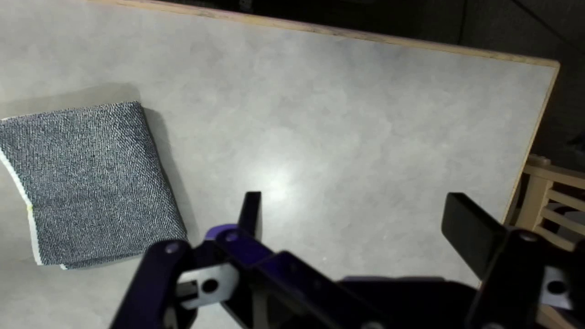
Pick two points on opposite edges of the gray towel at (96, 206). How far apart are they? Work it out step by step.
Real span ≈ 24.6 cm
Endpoints: (63, 110), (115, 259)
Span in pixels = √((115 − 63)² + (259 − 110)²) = 158 px
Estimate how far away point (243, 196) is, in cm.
57.3
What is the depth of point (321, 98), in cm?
53.4
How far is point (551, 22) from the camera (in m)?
1.385
